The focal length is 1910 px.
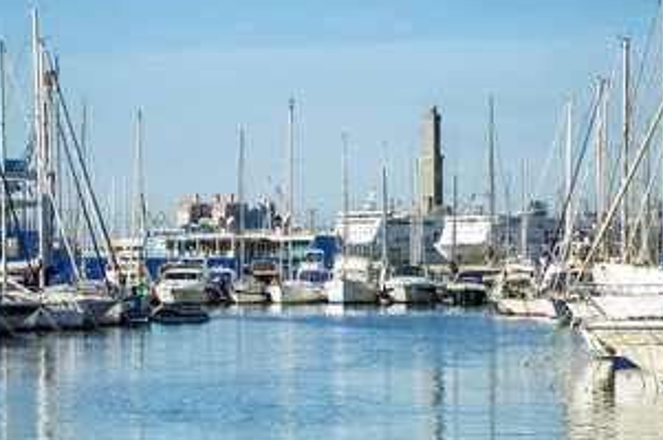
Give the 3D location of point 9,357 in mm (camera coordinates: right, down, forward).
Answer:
(-10179, 4354, 60313)

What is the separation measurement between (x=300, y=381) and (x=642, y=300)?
12881 mm

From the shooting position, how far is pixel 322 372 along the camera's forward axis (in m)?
55.0

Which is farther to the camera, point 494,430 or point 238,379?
point 238,379

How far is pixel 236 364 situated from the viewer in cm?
6031

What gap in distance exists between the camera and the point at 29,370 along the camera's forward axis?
54.2 m

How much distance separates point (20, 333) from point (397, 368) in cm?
2268

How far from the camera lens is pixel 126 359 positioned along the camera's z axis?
61497 millimetres

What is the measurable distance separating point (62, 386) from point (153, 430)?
40.8ft

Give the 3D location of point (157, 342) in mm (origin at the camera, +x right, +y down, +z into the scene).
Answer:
(-6783, 4764, 74401)

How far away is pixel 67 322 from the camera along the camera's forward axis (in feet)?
258

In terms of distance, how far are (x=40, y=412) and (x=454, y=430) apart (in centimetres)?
966

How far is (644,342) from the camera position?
40.6 m

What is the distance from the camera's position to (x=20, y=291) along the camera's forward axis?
78979 millimetres

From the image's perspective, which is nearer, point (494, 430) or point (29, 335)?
point (494, 430)

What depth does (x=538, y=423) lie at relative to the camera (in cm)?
3675

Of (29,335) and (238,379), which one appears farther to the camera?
(29,335)

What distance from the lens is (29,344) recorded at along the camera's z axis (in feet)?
225

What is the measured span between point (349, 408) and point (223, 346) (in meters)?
30.8

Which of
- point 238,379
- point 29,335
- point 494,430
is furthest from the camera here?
point 29,335

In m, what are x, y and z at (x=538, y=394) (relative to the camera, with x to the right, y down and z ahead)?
(4.81, 4.07, 44.45)

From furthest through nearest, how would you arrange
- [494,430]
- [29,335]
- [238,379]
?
[29,335], [238,379], [494,430]

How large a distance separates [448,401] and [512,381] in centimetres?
682
